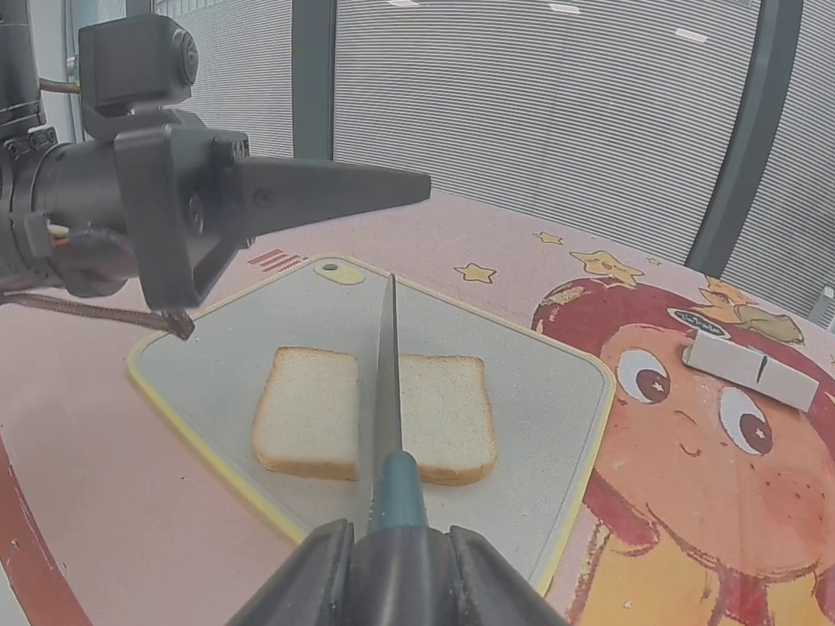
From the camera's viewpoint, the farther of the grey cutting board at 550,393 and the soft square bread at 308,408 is the grey cutting board.
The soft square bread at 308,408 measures 5 cm across.
